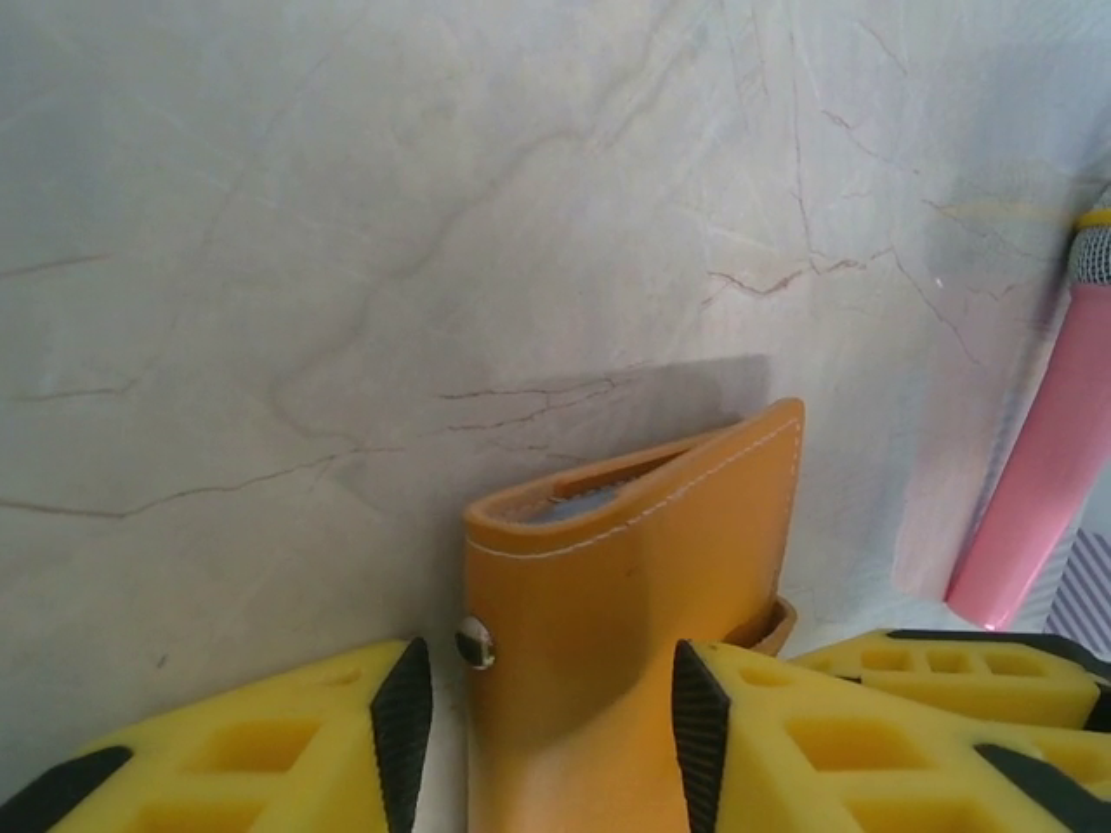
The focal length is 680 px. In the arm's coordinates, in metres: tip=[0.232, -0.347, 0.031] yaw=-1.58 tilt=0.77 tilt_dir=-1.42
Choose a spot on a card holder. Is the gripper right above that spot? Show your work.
Card holder: at (608, 660)
Spot straight below the gripper: (551, 676)
Error right in the picture ~ 0.006 m
Error up in the picture ~ 0.001 m
Picture right, in the arm's axes = (cos(yaw), sin(yaw)) = (cos(-1.58), sin(-1.58)) = (-0.009, -1.000)
Picture up, in the arm's axes = (-sin(yaw), cos(yaw)) = (1.000, -0.009)
Move = error right * picture right + error up * picture up = 0.006 * (-0.009, -1.000) + 0.001 * (1.000, -0.009) = (0.001, -0.006) m
New position = tip + move = (0.232, -0.347) + (0.001, -0.006) = (0.233, -0.353) m
Distance to move = sqrt(0.001**2 + (-0.006)**2) = 0.006 m
Lined up (within 0.02 m)? 0.006 < 0.02, so yes
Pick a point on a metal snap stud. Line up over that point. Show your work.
Metal snap stud: at (474, 642)
Spot straight below the gripper: (551, 676)
Error right in the picture ~ -0.011 m
Error up in the picture ~ 0.010 m
Picture right, in the arm's axes = (cos(yaw), sin(yaw)) = (cos(-1.58), sin(-1.58)) = (-0.009, -1.000)
Picture up, in the arm's axes = (-sin(yaw), cos(yaw)) = (1.000, -0.009)
Move = error right * picture right + error up * picture up = -0.011 * (-0.009, -1.000) + 0.010 * (1.000, -0.009) = (0.010, 0.011) m
New position = tip + move = (0.232, -0.347) + (0.010, 0.011) = (0.242, -0.336) m
Distance to move = sqrt(0.010**2 + 0.011**2) = 0.015 m
Lined up before moving (within 0.02 m)? 0.015 < 0.02, so yes
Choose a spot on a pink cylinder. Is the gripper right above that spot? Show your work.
Pink cylinder: at (1044, 467)
Spot straight below the gripper: (551, 676)
Error right in the picture ~ 0.236 m
Error up in the picture ~ -0.038 m, ignoring height (the point only appears above the landing spot because of the viewpoint)
Picture right, in the arm's axes = (cos(yaw), sin(yaw)) = (cos(-1.58), sin(-1.58)) = (-0.009, -1.000)
Picture up, in the arm's axes = (-sin(yaw), cos(yaw)) = (1.000, -0.009)
Move = error right * picture right + error up * picture up = 0.236 * (-0.009, -1.000) + (-0.038) * (1.000, -0.009) = (-0.040, -0.236) m
New position = tip + move = (0.232, -0.347) + (-0.040, -0.236) = (0.192, -0.583) m
Distance to move = sqrt((-0.040)**2 + (-0.236)**2) = 0.239 m
Lined up (within 0.02 m)? 0.239 >= 0.02, so no
